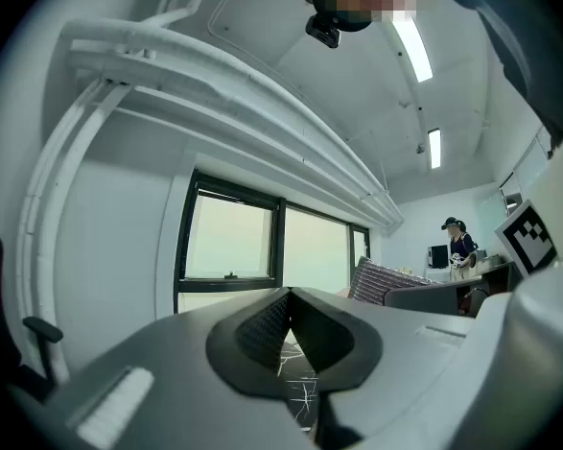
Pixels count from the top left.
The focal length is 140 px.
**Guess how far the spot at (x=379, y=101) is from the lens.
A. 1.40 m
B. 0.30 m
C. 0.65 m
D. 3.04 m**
A

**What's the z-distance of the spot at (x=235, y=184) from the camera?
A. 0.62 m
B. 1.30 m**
B

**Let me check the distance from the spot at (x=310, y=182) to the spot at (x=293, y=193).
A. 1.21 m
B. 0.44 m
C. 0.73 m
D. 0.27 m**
D

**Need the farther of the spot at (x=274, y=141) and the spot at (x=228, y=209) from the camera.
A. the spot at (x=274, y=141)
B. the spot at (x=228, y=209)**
B

